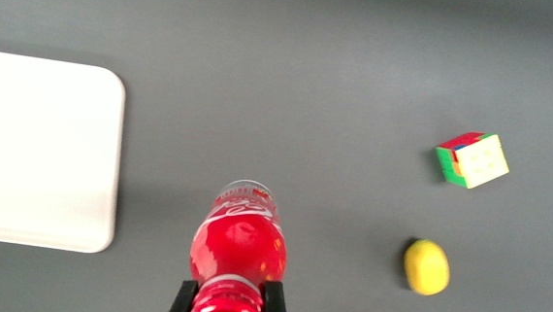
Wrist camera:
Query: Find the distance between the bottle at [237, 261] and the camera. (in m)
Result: That's 0.158 m.
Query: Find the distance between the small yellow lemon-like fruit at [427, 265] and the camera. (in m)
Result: That's 0.497 m.
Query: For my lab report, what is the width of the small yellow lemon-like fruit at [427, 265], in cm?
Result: Best guess: 5.8 cm.
